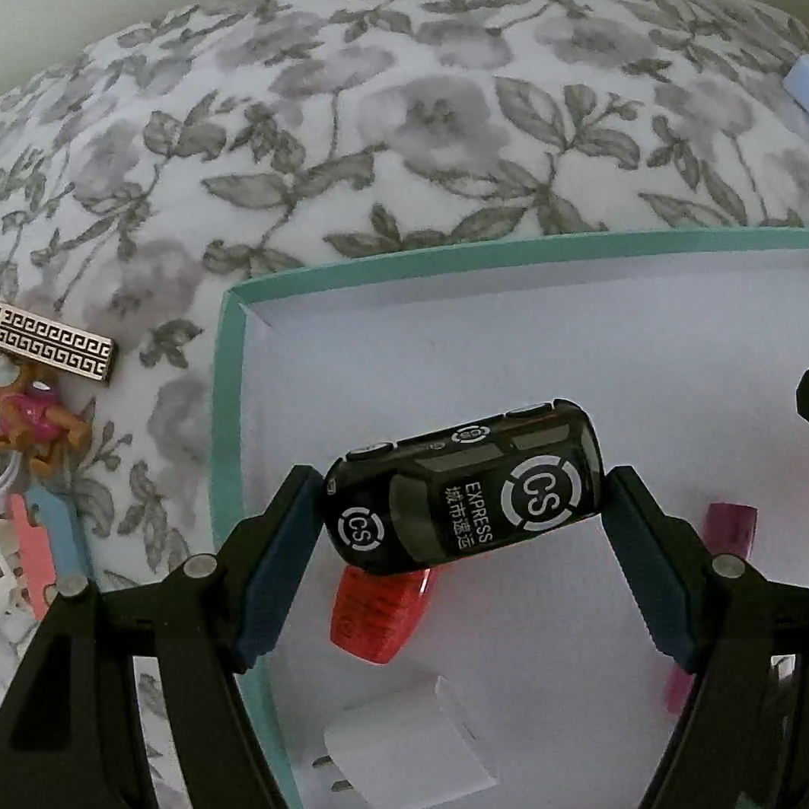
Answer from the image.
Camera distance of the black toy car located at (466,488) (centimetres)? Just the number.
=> 9.9
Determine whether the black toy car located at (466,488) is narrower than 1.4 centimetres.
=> No.
